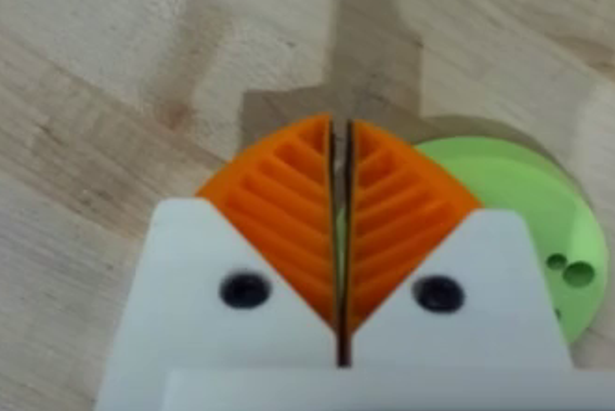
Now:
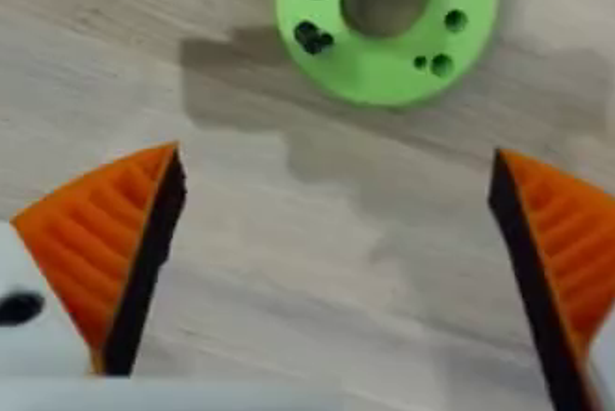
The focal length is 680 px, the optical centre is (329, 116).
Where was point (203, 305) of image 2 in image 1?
out of view
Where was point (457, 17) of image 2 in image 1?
hidden
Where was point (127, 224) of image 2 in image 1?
on the gripper
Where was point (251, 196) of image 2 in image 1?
out of view
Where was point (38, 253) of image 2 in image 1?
on the gripper
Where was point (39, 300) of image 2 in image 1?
on the gripper
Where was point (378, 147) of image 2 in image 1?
hidden
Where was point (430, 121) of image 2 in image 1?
hidden
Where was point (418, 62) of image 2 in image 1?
hidden
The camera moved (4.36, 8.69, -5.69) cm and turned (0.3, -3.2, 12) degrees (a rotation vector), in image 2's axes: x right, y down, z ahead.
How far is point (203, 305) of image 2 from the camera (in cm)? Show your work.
Same point in image 1: out of view, so can't triangulate
Depth by eye: about 35.1 cm
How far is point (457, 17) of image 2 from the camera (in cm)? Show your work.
Same point in image 1: hidden, so can't triangulate
Depth by eye: about 27.7 cm
